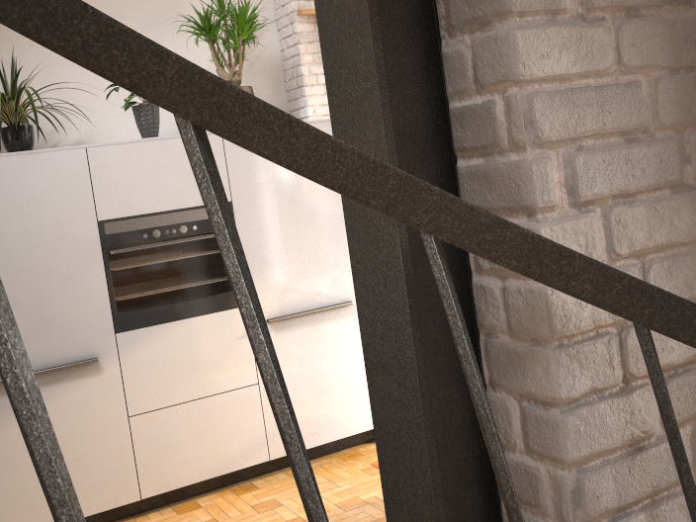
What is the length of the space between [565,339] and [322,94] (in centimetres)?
490

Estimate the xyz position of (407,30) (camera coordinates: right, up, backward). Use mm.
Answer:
(73, 281, -1051)

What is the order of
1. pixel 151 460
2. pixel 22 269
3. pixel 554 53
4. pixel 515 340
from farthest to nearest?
1. pixel 151 460
2. pixel 22 269
3. pixel 515 340
4. pixel 554 53

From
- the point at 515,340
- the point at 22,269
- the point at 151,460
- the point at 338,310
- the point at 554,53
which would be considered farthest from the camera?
the point at 338,310

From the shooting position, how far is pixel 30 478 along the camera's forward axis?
14.8 feet

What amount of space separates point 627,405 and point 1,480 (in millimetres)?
4085

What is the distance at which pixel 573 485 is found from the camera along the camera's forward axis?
99 centimetres

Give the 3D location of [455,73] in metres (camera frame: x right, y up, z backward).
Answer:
(0.13, 0.22, -1.03)

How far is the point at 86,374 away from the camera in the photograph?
461 cm

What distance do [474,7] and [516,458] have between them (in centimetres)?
53

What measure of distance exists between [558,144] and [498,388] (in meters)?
0.31

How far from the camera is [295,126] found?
0.75m

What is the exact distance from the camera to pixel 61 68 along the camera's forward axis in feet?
17.2

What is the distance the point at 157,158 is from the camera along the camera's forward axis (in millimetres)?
4730

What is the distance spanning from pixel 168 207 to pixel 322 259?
97 centimetres

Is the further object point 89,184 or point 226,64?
point 226,64

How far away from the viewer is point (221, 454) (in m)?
4.96

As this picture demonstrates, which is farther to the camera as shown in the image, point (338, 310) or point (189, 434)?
point (338, 310)

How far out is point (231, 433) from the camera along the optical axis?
498 cm

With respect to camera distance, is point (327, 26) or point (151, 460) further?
point (151, 460)

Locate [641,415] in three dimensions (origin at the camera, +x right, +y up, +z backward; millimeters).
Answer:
(344, -181, -1027)

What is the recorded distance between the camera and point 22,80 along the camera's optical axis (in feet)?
16.9

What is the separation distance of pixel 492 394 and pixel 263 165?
13.3ft
